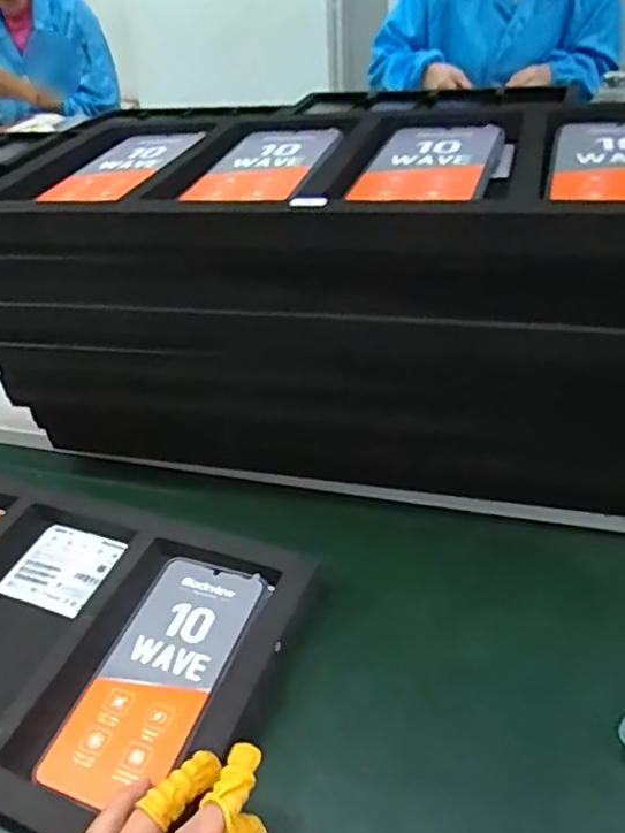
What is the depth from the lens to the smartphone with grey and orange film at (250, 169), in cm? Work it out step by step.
Edges: (179, 200), (339, 131)
Physical size parallel to the image plane ≈ 12.3 cm
Size in pixels = √((339 - 179)² + (200 - 131)²) = 174 px
Focal length ≈ 670 px
Distance = focal length · physical size / size in pixels = 670 · 12.3 / 174 = 47.4 cm
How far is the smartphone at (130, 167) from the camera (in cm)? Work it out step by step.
Edges: (35, 200), (204, 134)
Physical size parallel to the image plane ≈ 14.0 cm
Size in pixels = √((204 - 35)² + (200 - 134)²) = 181 px
Distance = focal length · physical size / size in pixels = 670 · 14.0 / 181 = 51.8 cm
